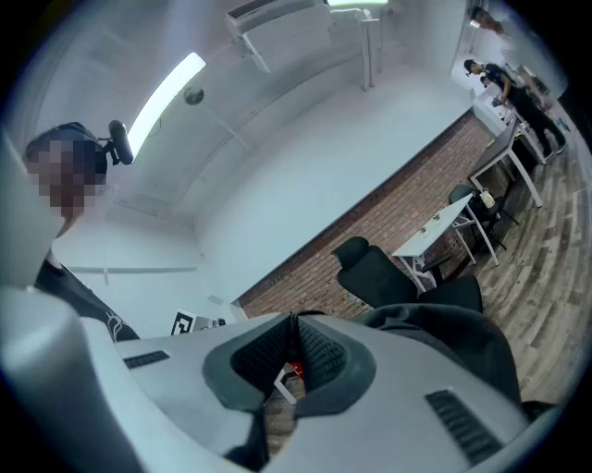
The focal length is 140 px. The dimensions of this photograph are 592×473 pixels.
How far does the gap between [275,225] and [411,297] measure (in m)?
1.497

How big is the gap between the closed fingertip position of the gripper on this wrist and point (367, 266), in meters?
0.973

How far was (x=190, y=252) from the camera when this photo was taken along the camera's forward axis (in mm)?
1837

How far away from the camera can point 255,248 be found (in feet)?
5.644

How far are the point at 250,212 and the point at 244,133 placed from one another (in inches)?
45.12

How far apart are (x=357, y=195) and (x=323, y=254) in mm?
763

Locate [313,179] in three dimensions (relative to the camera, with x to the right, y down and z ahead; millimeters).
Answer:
(200, -716, 1576)

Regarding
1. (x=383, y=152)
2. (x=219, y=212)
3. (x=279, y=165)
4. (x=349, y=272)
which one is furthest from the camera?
(x=219, y=212)

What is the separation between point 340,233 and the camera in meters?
1.546

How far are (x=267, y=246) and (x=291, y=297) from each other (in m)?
0.689

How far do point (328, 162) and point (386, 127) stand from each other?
3.164 feet

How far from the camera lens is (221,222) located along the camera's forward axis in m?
1.955

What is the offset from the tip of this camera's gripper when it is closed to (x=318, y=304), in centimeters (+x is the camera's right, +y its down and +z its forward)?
(26.8, 69.9, 142.6)

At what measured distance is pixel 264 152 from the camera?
6.031ft

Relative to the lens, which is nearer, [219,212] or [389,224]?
[389,224]

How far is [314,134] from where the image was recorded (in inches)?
64.16

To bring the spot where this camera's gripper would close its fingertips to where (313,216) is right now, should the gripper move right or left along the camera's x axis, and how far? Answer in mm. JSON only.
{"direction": "right", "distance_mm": 195}

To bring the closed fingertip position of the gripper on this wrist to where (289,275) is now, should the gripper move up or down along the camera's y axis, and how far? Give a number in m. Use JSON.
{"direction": "down", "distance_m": 0.388}

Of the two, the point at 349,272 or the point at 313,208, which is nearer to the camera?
the point at 349,272

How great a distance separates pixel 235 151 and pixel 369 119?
1.937 meters

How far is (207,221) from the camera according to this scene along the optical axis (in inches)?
81.30

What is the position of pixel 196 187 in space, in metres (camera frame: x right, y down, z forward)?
(-1.534, -0.816, 1.815)

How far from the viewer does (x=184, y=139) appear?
1.247 meters

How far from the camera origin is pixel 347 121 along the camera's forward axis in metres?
1.515

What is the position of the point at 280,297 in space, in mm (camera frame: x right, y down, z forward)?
(-195, 722, 1687)

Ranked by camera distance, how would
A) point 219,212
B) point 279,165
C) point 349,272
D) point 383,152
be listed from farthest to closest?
point 219,212 > point 279,165 > point 383,152 > point 349,272

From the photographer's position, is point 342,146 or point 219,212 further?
point 219,212
